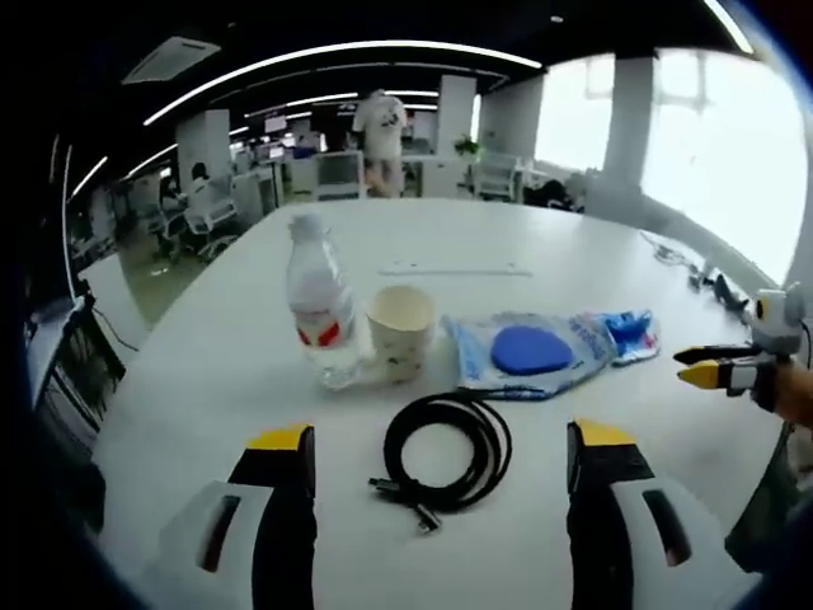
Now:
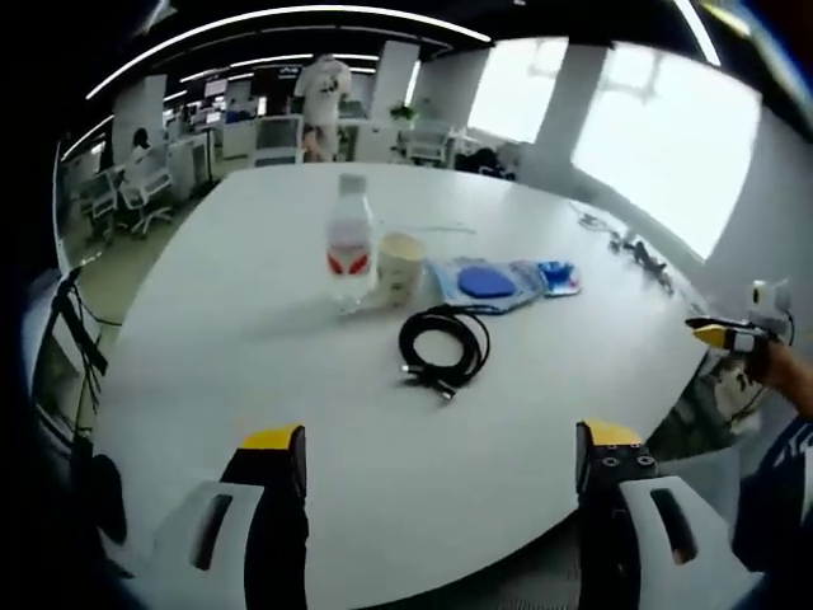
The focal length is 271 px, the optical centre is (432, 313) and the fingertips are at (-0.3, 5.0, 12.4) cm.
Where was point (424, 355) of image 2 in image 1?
[410, 466]
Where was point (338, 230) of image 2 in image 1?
[299, 290]
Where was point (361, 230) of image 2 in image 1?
[327, 290]
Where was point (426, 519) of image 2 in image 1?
out of view
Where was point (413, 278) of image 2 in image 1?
[416, 350]
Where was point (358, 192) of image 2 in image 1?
[316, 241]
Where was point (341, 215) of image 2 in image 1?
[300, 270]
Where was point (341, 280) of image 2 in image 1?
[312, 352]
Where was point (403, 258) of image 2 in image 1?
[390, 327]
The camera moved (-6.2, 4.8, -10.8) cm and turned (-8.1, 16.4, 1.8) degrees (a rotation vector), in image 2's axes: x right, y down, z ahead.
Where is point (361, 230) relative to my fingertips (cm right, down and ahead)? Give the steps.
In image 1: (327, 290)
Lens distortion: small
Corrected for the turn = (327, 290) rotated by (8.1, -16.4, -1.8) degrees = (218, 248)
Parallax in x = 218 - 361 = -143 px
Pixels from centre = 218 - 432 = -214 px
Depth = (focal length * move right - pixels from centre * move ahead) / parallax = (271 * (-6.2) - (-214) * (-10.8)) / (-143) = (-1680.2 - 2311.2) / (-143) = -3991.4 / (-143) = 27.9 cm
Right of the camera ~ -7.8 cm
Down from the camera ~ -9.0 cm
Offset = (right, down, depth) - fingertips = (-7.8, -9.0, 27.9) - (-0.3, 5.0, 12.4) = (-7.5, -14.0, 15.5) cm
Between the fingers? no
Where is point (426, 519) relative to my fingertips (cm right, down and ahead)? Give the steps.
In image 1: out of view, so can't triangulate
Depth ~ 18.5 cm
Right of the camera ~ -0.5 cm
Down from the camera ~ 17.9 cm
Offset = (right, down, depth) - fingertips = (-0.5, 17.9, 18.5) - (-0.3, 5.0, 12.4) = (-0.2, 12.9, 6.1) cm
Between the fingers? no
